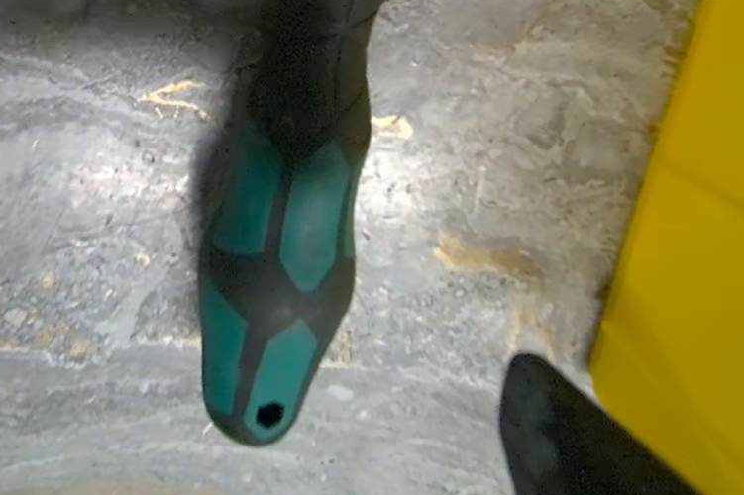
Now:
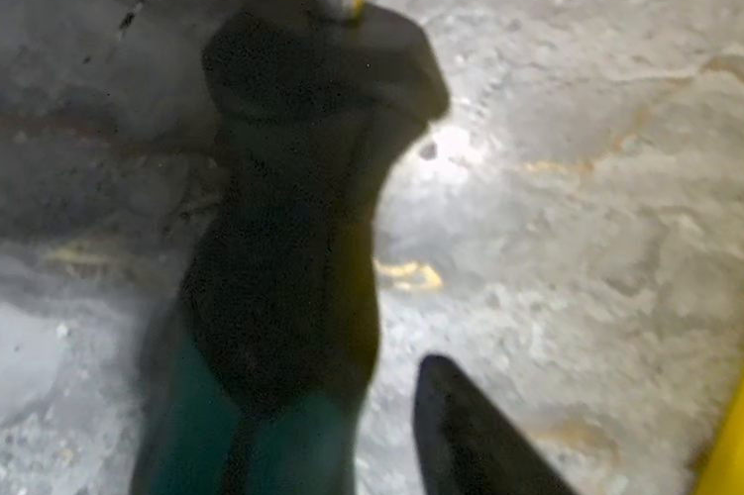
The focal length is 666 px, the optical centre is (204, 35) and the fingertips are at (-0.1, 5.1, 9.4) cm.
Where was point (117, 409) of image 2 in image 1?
[182, 225]
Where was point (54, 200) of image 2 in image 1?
[151, 56]
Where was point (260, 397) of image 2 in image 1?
[296, 146]
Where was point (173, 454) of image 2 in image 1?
[237, 206]
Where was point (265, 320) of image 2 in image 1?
[299, 95]
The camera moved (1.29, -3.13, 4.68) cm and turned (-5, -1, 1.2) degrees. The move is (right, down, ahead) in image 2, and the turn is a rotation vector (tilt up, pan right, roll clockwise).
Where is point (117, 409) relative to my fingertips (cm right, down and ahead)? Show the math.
Match in image 1: (182, 225)
Lens distortion: small
Corrected for the turn = (182, 225) rotated by (5, 1, -1.2) degrees = (197, 164)
Parallax in y = 164 - 409 = -245 px
Pixels from centre = 164 - 35 = 129 px
Depth = (focal length × move down - pixels from centre × move ahead) / parallax = (666 × (-3.13) - 129 × 4.68) / (-245) = (-2084.58 - 603.72) / (-245) = -2688.3 / (-245) = 11.0 cm
Right of the camera ≈ -1.4 cm
Down from the camera ≈ 5.8 cm
Offset = (right, down, depth) - fingertips = (-1.4, 5.8, 11.0) - (-0.1, 5.1, 9.4) = (-1.3, 0.7, 1.6) cm
Is that point where the fingertips would close? maybe
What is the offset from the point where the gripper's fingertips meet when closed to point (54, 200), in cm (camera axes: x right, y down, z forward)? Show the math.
Match in image 1: (151, 56)
Lens distortion: small
Corrected for the turn = (151, 56) rotated by (5, 1, -1.2) degrees = (162, -1)
Parallax in y = -1 - 200 = -201 px
Pixels from centre = -1 - 35 = -36 px
Depth = (focal length × move down - pixels from centre × move ahead) / parallax = (666 × (-3.13) - (-36) × 4.68) / (-201) = (-2084.58 - (-168.48)) / (-201) = -1916.1 / (-201) = 9.5 cm
Right of the camera ≈ -2.1 cm
Down from the camera ≈ 2.2 cm
Offset = (right, down, depth) - fingertips = (-2.1, 2.2, 9.5) - (-0.1, 5.1, 9.4) = (-2.0, -2.9, 0.1) cm
Is that point where the fingertips would close? no
